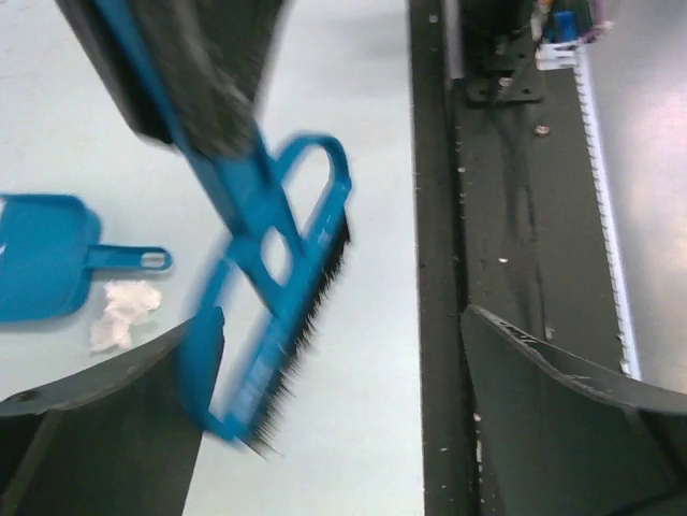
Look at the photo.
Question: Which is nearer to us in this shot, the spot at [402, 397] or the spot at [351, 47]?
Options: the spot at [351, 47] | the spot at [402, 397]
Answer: the spot at [402, 397]

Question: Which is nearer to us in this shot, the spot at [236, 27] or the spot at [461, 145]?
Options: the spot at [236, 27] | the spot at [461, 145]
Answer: the spot at [236, 27]

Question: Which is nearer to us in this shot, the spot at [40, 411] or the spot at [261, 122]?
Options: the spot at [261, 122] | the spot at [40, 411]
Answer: the spot at [40, 411]

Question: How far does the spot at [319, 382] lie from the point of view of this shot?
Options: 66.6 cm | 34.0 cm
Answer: 34.0 cm

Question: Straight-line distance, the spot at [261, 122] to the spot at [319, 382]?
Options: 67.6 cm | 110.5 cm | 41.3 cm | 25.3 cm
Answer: 25.3 cm

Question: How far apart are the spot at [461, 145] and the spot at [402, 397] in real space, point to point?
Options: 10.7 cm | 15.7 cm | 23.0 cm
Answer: 23.0 cm

